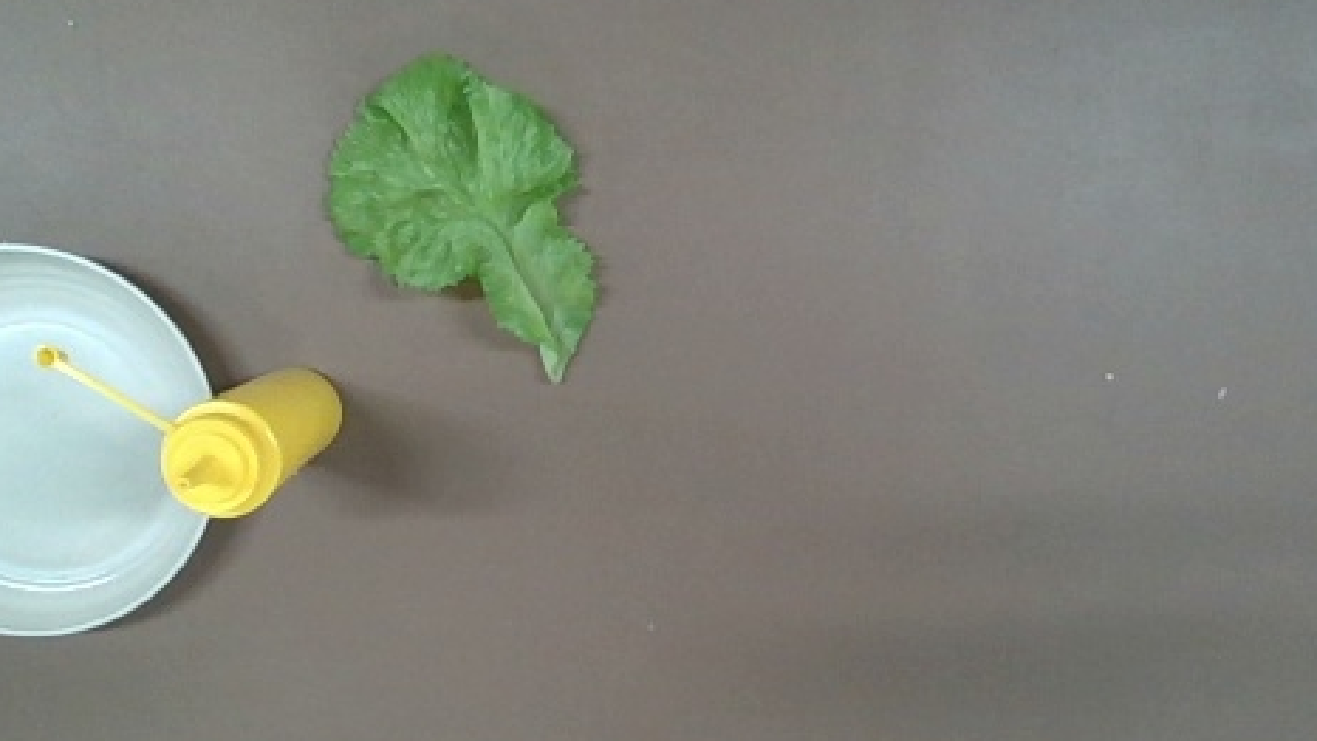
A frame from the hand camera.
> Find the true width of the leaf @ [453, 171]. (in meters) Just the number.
0.14
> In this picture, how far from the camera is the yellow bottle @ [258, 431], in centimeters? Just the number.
44
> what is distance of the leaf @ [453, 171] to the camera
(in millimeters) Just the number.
549
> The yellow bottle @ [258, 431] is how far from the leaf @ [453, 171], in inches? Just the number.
7
